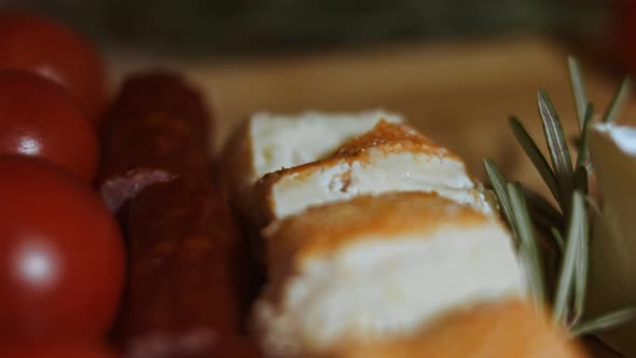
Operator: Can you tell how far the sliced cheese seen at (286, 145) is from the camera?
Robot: 18.4 cm
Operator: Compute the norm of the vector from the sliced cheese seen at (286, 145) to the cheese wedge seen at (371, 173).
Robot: 2.4 cm
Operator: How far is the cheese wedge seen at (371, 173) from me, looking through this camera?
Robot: 16.4 cm
